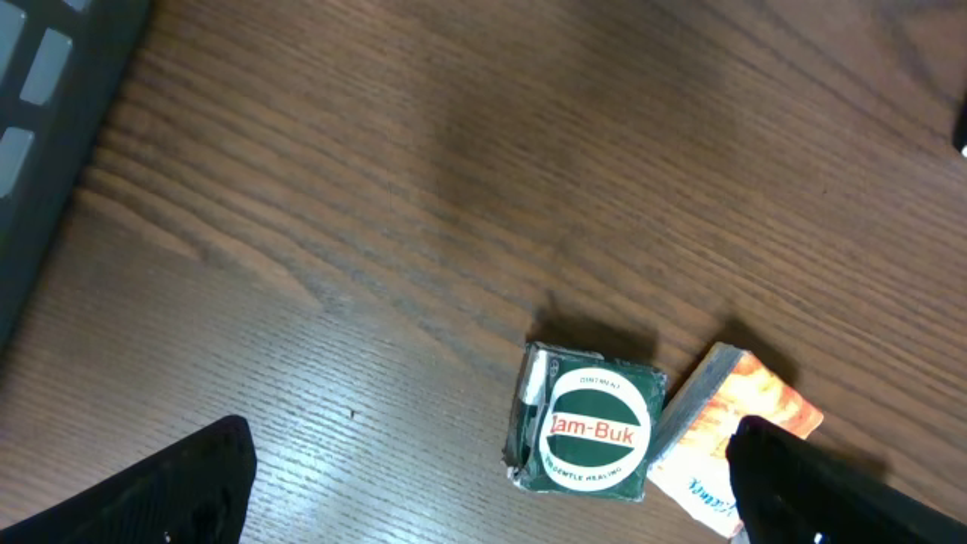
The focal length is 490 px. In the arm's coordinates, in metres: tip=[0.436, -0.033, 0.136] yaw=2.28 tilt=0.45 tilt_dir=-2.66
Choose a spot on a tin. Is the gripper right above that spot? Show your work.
Tin: at (590, 440)
Where the gripper would land: (452, 336)
Offset right in the image ≈ 0.059 m
Offset up in the image ≈ -0.042 m
Image right, in the arm's axes = (cos(yaw), sin(yaw)) = (cos(2.28), sin(2.28)) = (-0.651, 0.759)
Image up, in the arm's axes = (-sin(yaw), cos(yaw)) = (-0.759, -0.651)
Move = offset right × image right + offset up × image up = 0.059 × (-0.651, 0.759) + (-0.042) × (-0.759, -0.651) = (-0.007, 0.072) m
Target = tip + move = (0.436, -0.033) + (-0.007, 0.072) = (0.429, 0.039) m
Length of the move = √((-0.007)² + 0.072²) = 0.072 m
Lined up (within 0.02 m)? 0.072 ≥ 0.02, so no
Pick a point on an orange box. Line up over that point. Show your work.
Orange box: at (721, 428)
Where the gripper would land: (452, 336)
Offset right in the image ≈ 0.120 m
Offset up in the image ≈ -0.037 m
Image right, in the arm's axes = (cos(yaw), sin(yaw)) = (cos(2.28), sin(2.28)) = (-0.651, 0.759)
Image up, in the arm's axes = (-sin(yaw), cos(yaw)) = (-0.759, -0.651)
Move = offset right × image right + offset up × image up = 0.120 × (-0.651, 0.759) + (-0.037) × (-0.759, -0.651) = (-0.050, 0.115) m
Target = tip + move = (0.436, -0.033) + (-0.050, 0.115) = (0.386, 0.082) m
Length of the move = √((-0.050)² + 0.115²) = 0.125 m
Already lined up (within 0.02 m)? 0.125 ≥ 0.02, so no
